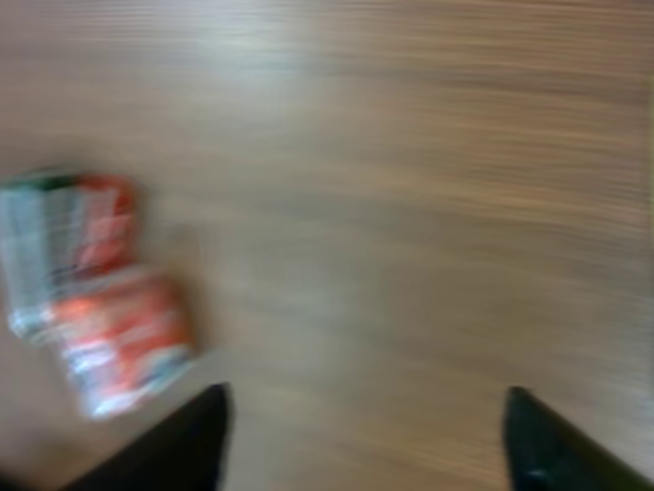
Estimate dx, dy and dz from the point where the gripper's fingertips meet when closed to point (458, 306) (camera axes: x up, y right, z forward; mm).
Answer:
(6, 55, 112)

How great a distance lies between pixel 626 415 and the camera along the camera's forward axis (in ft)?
0.634

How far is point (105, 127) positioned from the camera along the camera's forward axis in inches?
9.91

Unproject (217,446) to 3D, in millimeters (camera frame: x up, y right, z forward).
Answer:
(-40, -22, 91)

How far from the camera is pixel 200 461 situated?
0.082m

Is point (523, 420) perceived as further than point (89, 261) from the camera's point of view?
No

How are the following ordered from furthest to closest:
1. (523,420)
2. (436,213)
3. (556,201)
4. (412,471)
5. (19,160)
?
(19,160) > (412,471) > (436,213) > (556,201) > (523,420)

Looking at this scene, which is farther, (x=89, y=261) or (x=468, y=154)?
(x=89, y=261)

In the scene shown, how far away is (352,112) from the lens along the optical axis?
19.3 centimetres

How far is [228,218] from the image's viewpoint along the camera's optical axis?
0.794ft

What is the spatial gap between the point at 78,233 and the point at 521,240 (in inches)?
9.80

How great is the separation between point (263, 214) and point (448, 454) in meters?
0.167

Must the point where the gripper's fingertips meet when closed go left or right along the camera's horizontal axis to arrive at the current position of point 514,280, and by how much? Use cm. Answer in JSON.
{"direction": "right", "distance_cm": 7.6}

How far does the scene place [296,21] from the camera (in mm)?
189

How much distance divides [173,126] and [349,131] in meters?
0.096

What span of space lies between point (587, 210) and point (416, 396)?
130 mm

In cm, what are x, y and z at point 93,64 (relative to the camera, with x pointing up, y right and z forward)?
(9.4, -12.0, 23.9)

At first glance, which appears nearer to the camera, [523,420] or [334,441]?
[523,420]

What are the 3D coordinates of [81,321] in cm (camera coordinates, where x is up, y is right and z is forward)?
(-3.9, -12.7, 24.1)

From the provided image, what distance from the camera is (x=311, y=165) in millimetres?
210

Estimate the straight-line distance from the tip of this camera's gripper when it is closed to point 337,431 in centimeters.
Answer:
19.1

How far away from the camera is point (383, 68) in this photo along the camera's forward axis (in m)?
0.181

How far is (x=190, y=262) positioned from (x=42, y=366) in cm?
19.8

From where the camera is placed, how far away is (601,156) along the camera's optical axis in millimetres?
160

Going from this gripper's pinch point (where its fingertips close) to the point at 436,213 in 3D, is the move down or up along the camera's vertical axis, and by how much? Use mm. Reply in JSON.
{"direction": "up", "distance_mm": 49}

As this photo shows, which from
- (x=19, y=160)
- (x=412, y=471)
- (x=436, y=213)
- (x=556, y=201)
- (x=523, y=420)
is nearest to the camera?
(x=523, y=420)

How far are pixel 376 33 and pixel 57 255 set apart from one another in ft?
0.752
